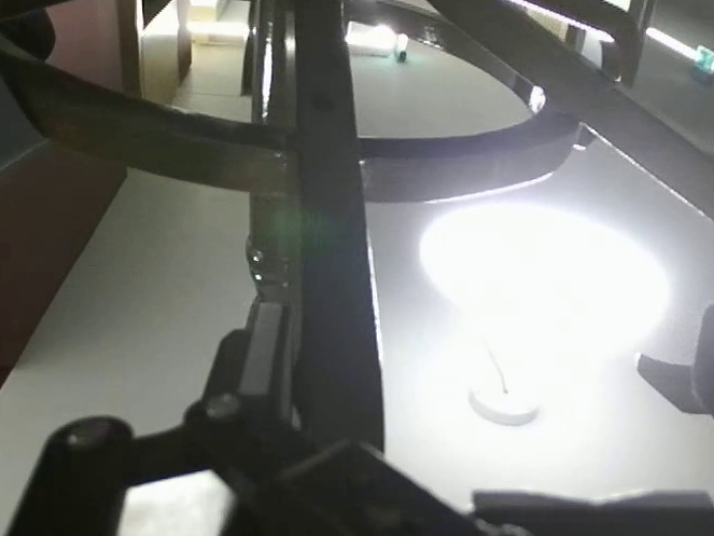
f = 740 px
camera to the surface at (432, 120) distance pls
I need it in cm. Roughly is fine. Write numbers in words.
Four hundred twenty-four centimetres.
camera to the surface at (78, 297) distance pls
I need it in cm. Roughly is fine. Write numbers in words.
Two hundred thirty-three centimetres.
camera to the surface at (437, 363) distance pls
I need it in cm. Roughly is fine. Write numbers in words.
Two hundred nineteen centimetres.
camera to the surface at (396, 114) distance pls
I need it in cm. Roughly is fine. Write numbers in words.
Four hundred twenty-nine centimetres.
